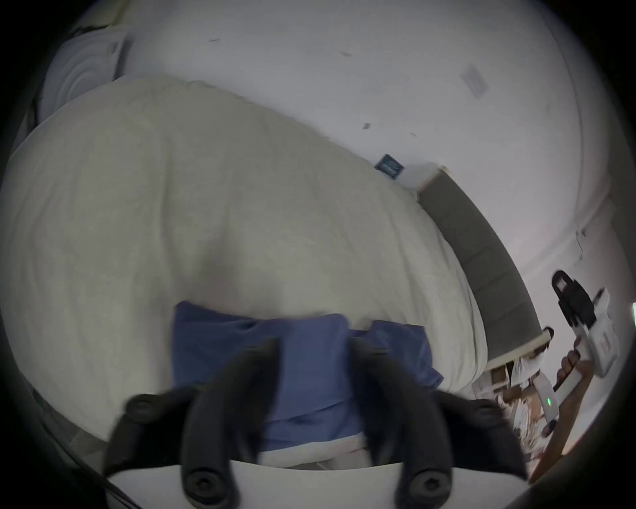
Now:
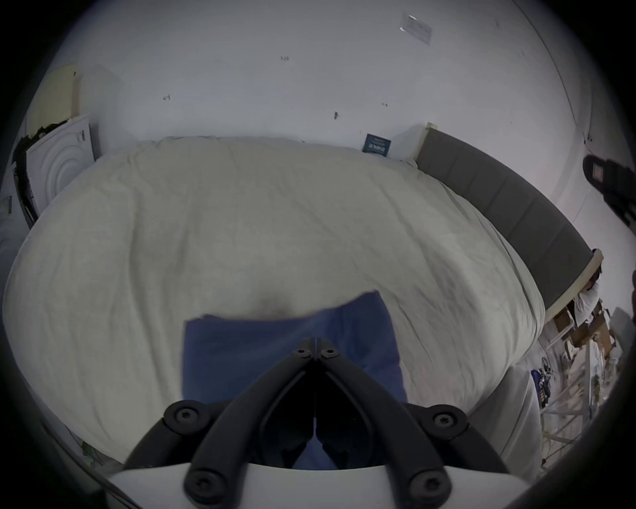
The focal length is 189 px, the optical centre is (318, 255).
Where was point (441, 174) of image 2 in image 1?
[436, 215]
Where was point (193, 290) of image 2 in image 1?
[235, 277]
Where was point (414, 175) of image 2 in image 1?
[414, 208]
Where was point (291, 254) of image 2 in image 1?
[322, 263]
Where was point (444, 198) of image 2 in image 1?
[433, 239]
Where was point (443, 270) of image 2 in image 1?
[421, 305]
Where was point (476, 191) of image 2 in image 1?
[461, 242]
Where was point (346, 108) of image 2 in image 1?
[377, 123]
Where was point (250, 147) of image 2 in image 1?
[283, 127]
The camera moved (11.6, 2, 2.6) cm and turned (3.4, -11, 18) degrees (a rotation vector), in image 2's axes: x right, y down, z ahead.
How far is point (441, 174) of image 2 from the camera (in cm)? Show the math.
Match in image 1: (436, 215)
Lens distortion: too large to triangulate
Estimated depth ≈ 83.6 cm
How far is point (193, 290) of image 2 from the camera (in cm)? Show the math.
Match in image 1: (235, 277)
Lens distortion: too large to triangulate
Estimated depth ≈ 20.8 cm
